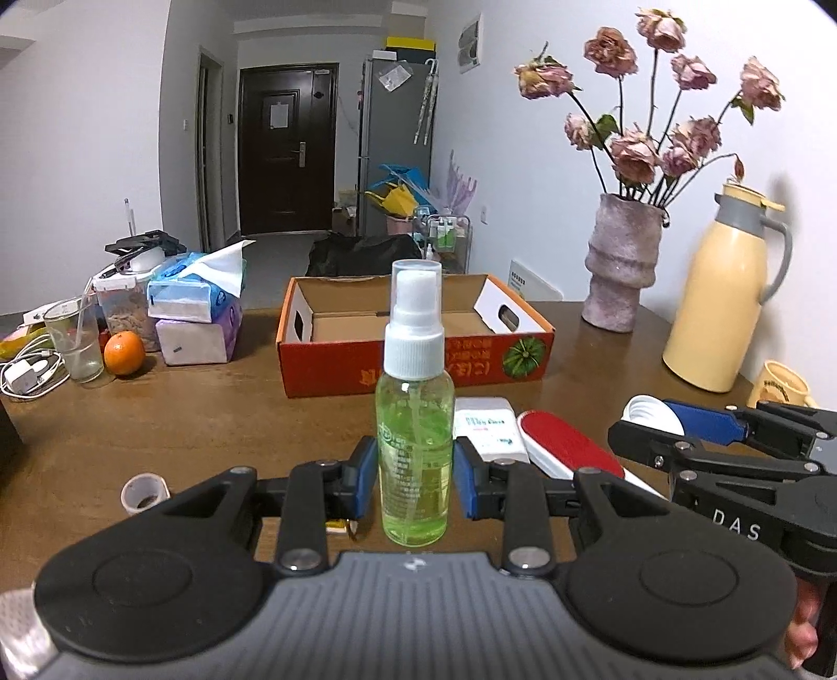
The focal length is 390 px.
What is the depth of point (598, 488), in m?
0.085
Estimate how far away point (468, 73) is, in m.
1.912
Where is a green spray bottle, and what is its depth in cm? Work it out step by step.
Position in the image: (414, 395)
Endpoints: (376, 403), (453, 403)
Size in pixels = 453 - 376 = 77 px
True size ≈ 2.8 cm
Depth = focal length × true size / size in pixels = 390 × 2.8 / 77 = 14.2 cm
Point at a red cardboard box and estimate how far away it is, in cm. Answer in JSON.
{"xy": [332, 322], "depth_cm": 62.0}
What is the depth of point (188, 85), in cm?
220.6
